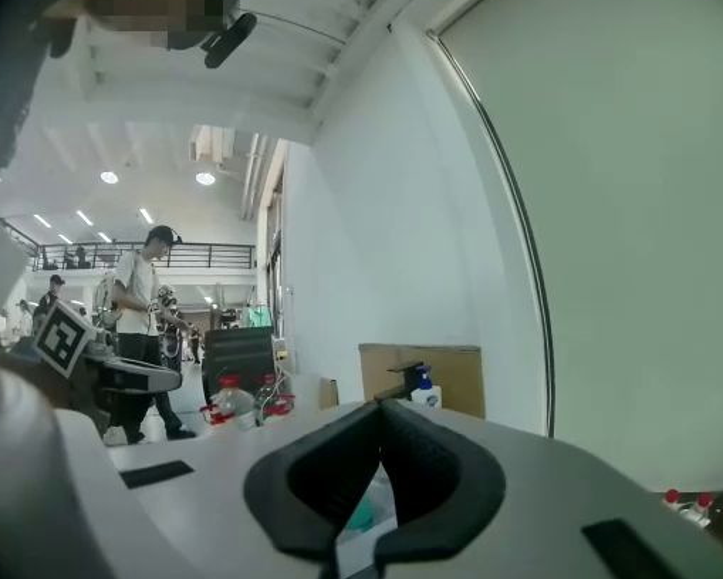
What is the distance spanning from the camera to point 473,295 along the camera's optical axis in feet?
1.60

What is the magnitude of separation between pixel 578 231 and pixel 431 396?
1.868 ft

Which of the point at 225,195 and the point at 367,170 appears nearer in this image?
the point at 367,170

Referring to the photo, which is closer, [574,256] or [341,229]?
[574,256]

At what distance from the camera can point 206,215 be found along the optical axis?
4.75m

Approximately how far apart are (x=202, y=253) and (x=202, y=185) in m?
1.76

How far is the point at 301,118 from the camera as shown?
1.48 m

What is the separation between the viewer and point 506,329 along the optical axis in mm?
410

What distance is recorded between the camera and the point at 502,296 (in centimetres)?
42.1

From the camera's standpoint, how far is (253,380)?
1368 mm

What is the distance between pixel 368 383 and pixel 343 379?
1.006 feet

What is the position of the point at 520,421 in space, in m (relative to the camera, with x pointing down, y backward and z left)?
(0.298, -0.359, -0.349)

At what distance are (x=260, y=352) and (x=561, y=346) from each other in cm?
165.6

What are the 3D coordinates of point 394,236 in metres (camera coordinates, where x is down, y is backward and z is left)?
(-0.198, -0.785, -0.120)

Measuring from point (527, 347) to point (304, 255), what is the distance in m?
1.65

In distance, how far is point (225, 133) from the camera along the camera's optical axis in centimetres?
341.5

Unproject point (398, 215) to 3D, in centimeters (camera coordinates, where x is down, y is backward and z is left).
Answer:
(-27.4, -76.3, -13.4)

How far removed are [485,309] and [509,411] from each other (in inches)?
9.81

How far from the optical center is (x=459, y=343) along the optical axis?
537mm

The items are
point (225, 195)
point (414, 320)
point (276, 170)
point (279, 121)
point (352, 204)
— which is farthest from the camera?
point (225, 195)

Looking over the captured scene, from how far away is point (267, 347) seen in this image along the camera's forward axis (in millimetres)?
1494

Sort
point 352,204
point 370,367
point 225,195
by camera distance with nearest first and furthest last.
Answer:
point 370,367
point 352,204
point 225,195
